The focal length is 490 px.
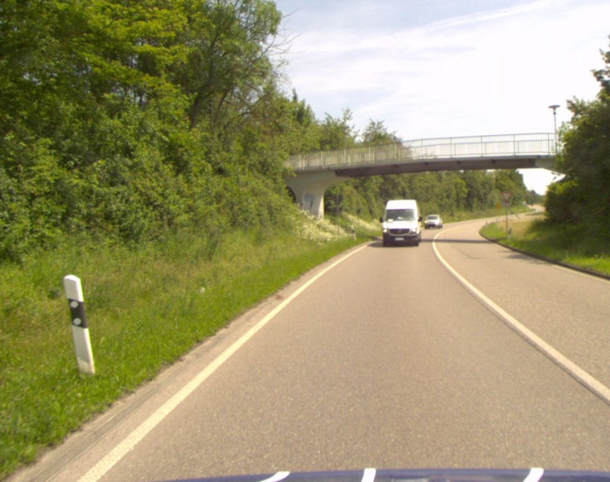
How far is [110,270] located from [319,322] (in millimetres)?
4071

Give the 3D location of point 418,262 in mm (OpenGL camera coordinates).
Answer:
(4101, -738, -17130)

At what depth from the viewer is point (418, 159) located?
1268 inches

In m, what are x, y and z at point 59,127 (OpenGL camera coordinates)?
(-5.21, 2.47, -11.47)

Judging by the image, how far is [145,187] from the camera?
13122mm

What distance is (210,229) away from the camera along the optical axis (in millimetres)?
16652

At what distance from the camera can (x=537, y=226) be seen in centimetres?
3313

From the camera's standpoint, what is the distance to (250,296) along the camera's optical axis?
32.4 ft

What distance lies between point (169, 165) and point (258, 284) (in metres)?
7.26

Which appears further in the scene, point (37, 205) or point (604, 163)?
point (604, 163)

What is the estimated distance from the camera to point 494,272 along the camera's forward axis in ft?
43.6

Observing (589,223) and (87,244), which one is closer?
(87,244)

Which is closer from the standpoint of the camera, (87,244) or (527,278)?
(87,244)

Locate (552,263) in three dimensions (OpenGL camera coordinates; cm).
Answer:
(830, -75, -1549)

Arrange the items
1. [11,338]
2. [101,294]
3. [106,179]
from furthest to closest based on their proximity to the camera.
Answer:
[106,179] → [101,294] → [11,338]

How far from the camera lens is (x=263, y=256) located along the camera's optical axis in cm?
1784

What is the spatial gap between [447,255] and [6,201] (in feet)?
48.3

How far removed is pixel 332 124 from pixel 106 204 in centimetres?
3911

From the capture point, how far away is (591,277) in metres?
11.8

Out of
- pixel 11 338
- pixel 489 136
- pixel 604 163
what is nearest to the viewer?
pixel 11 338

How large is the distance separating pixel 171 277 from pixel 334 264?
809 cm

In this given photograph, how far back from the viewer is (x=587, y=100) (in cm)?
2047

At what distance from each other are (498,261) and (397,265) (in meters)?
3.68
